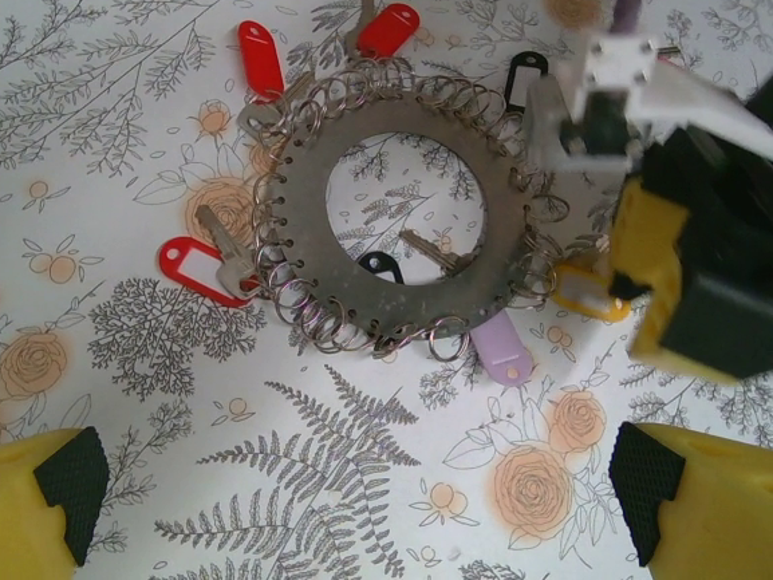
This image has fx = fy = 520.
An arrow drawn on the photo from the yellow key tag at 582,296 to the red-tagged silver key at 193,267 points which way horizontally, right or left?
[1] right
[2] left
[2]
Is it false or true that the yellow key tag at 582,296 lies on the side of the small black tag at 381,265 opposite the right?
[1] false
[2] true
[1]
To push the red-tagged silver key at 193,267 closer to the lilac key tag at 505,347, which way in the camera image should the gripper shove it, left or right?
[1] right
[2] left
[1]
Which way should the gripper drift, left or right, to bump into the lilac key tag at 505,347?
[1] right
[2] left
[1]
